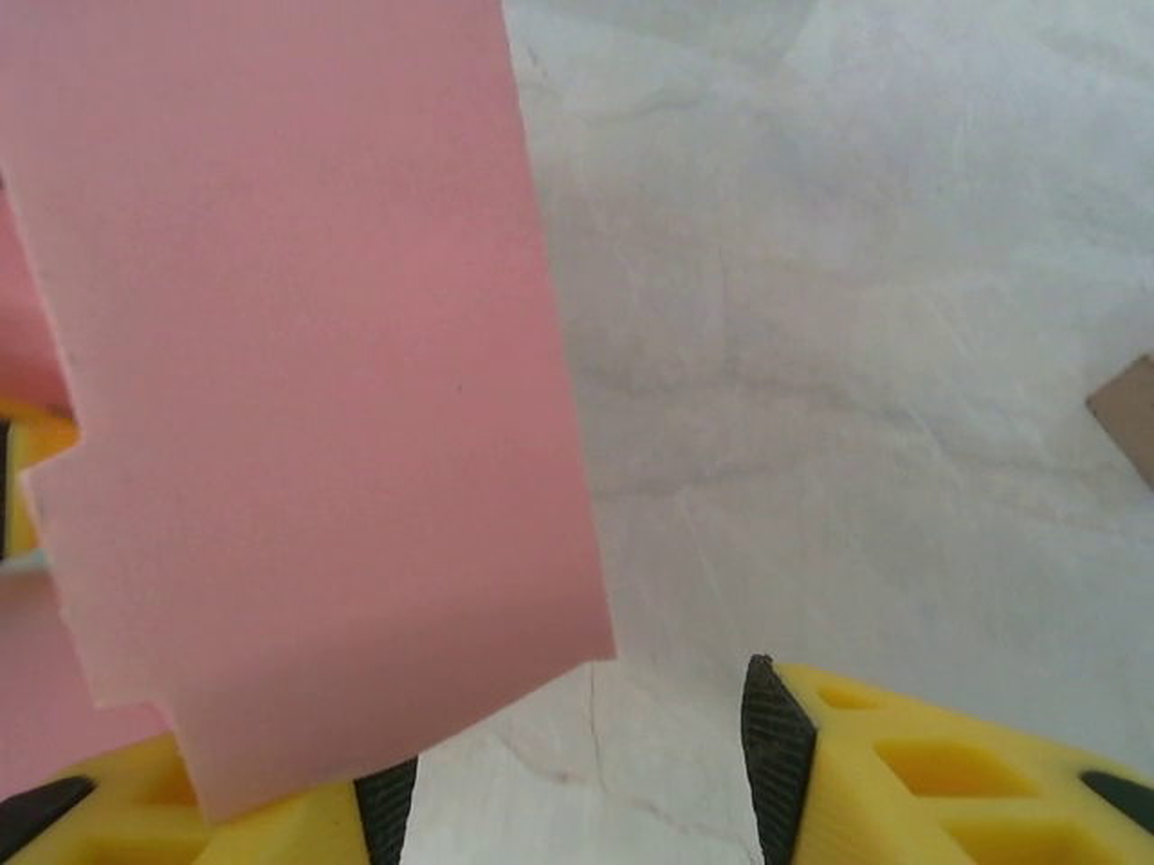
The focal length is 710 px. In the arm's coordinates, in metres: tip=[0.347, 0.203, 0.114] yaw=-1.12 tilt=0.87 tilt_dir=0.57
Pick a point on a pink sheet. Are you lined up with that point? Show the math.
Pink sheet: pixel (314, 521)
Where the gripper would land if lowered straight down: (579, 701)
Offset right in the picture ≈ -0.018 m
Offset up in the picture ≈ 0.013 m
Picture right, in the arm's axes = (cos(yaw), sin(yaw)) = (cos(-1.12), sin(-1.12)) = (0.436, -0.900)
Picture up, in the arm's axes = (-sin(yaw), cos(yaw)) = (0.900, 0.436)
Move = offset right × picture right + offset up × picture up = -0.018 × (0.436, -0.900) + 0.013 × (0.900, 0.436) = (0.004, 0.022) m
Goal = tip + move = (0.347, 0.203) + (0.004, 0.022) = (0.351, 0.225) m
Distance to move = √(0.004² + 0.022²) = 0.022 m
Lined up (within 0.02 m)? 0.022 ≥ 0.02, so no
